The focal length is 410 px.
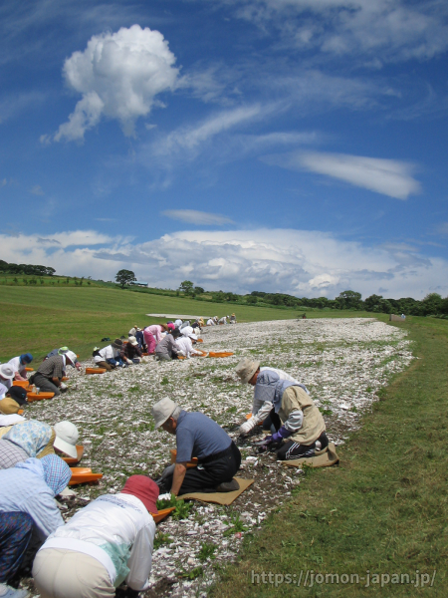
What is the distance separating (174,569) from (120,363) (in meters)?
18.4

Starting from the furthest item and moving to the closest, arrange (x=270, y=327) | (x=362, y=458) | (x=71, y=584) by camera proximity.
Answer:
(x=270, y=327) > (x=362, y=458) > (x=71, y=584)

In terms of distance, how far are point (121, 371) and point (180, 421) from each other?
15.5 meters

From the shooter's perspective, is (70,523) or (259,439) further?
(259,439)

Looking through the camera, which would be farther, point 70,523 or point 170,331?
point 170,331

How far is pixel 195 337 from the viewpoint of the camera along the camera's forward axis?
31031 mm

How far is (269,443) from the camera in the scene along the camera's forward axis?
9.55 metres

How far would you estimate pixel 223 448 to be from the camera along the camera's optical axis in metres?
7.39

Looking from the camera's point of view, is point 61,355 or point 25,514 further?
point 61,355

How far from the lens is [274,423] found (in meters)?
10.4

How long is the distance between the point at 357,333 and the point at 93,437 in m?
32.4

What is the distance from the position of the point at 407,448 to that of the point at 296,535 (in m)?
4.57

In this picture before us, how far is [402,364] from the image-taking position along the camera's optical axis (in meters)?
21.0

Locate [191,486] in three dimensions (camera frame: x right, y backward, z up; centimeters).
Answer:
(-59, -740, -340)

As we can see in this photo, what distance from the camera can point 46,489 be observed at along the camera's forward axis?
5.45 m

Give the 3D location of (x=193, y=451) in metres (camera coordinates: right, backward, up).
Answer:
(-0.55, -7.44, -2.78)

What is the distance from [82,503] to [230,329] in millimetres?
44136

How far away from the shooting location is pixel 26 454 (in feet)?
21.5

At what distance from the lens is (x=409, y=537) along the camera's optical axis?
571 centimetres

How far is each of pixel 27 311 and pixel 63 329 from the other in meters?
22.8

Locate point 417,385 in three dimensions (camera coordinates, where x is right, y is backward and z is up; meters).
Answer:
(7.61, -16.06, -3.39)

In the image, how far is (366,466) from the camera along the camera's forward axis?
27.7ft

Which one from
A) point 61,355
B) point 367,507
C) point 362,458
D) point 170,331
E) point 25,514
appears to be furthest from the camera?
point 170,331
